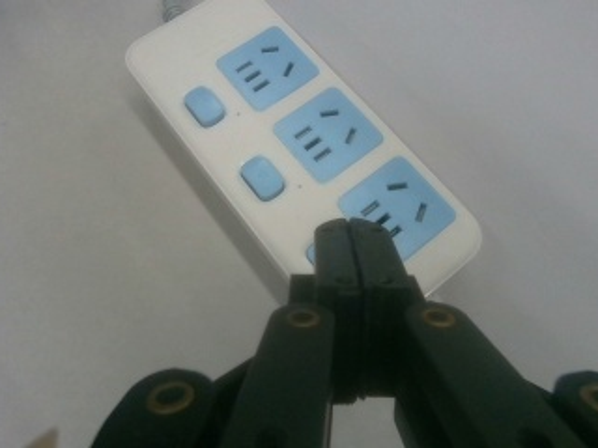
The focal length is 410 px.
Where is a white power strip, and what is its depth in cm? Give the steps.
Pixel: (305, 161)
Edges: (238, 211), (357, 98)
Apparent size = √((357 - 238)² + (211 - 98)²) = 164 px
Physical size ≈ 6.9 cm
Depth = focal length · physical size / apparent size = 410 · 6.9 / 164 = 17.2 cm
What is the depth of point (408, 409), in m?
0.072
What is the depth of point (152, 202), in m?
0.188
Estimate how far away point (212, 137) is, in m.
0.166
